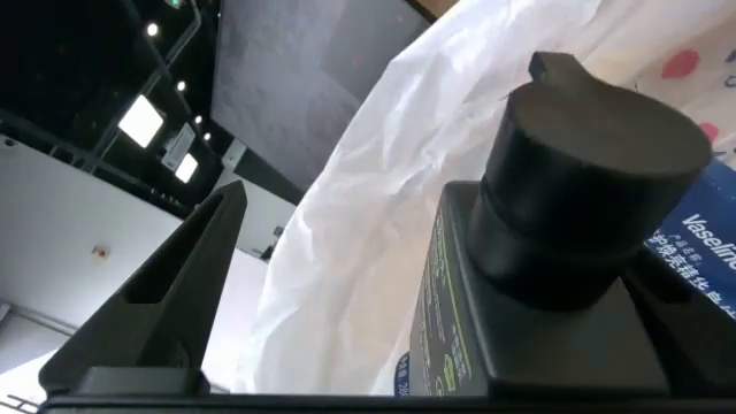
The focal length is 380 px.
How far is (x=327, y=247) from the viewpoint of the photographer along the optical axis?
0.628ft

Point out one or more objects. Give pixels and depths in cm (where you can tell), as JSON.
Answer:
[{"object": "bottle", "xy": [541, 265]}, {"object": "bag", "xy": [345, 230], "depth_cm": 20.0}]

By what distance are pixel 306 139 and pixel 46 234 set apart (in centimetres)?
351.7

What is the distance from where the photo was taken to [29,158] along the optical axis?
10.283 feet

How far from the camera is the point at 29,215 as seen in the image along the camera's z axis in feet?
10.12

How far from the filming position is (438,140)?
22.6cm

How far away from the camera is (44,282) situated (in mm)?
3015

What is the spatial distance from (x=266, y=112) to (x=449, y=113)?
52.1 centimetres

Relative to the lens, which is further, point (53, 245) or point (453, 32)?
point (53, 245)

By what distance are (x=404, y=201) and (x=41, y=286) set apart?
3.87 metres

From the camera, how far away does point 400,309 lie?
0.22m

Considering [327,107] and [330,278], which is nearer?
[330,278]

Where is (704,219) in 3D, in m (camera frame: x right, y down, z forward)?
(0.126, 0.002, 0.141)

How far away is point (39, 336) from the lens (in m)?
2.92

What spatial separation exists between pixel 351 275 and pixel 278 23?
17.99 inches

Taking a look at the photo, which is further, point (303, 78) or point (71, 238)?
point (71, 238)

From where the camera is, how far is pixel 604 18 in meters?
0.20

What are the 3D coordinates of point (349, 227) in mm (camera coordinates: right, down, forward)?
(-10, 8, 202)
